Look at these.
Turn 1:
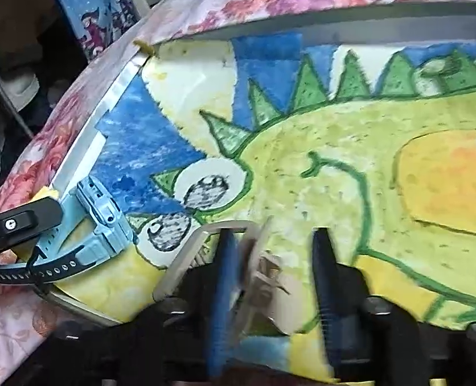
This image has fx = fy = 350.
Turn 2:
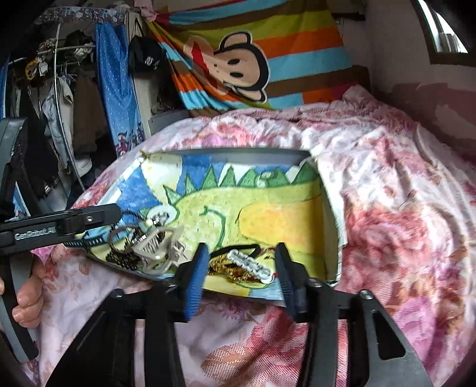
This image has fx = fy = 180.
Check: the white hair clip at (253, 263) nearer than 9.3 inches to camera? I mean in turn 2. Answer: yes
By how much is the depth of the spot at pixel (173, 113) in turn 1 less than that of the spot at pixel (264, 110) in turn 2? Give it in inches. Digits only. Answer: 31.5
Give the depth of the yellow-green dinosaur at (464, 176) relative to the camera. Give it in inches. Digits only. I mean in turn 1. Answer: 6.3
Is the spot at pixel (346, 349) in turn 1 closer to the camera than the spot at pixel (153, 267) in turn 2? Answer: yes
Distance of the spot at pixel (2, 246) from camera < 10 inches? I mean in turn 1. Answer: yes
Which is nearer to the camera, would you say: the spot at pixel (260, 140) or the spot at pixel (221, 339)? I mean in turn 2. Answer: spot at pixel (221, 339)
